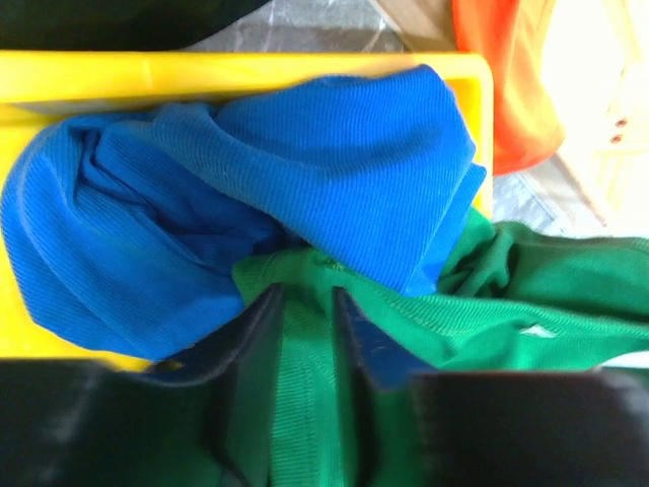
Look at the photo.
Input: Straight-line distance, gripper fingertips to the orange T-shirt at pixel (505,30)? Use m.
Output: 0.179 meters
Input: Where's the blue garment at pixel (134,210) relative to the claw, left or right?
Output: Left
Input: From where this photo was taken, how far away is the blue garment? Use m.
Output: 0.146 meters
